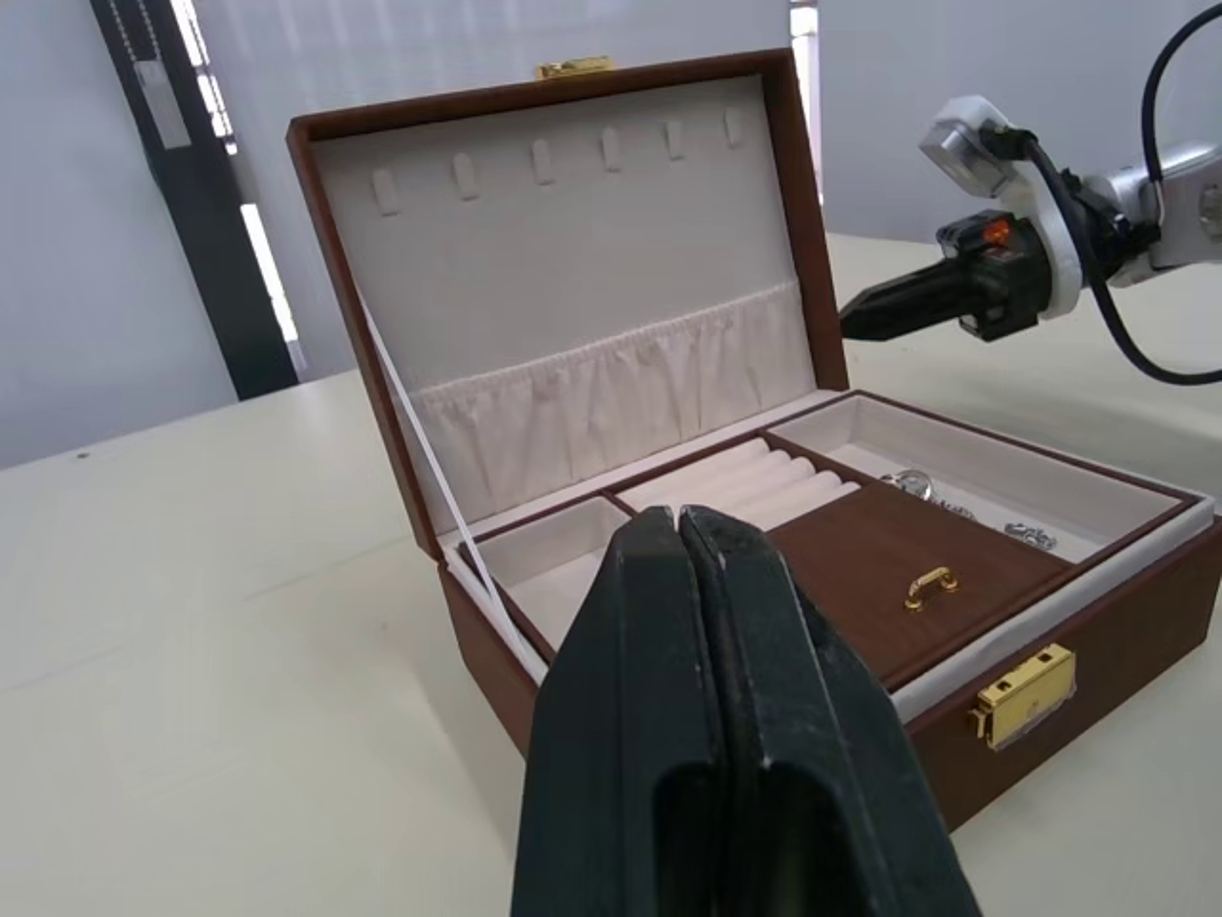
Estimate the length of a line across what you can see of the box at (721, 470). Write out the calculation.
Physical size ~ 31.1 cm
Opposite edges: (377, 106), (1014, 781)
Size in the image = sqrt((1014 - 377)**2 + (781 - 106)**2) = 928 px
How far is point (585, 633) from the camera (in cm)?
7.3
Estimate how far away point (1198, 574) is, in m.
0.250
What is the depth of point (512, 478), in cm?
31.9
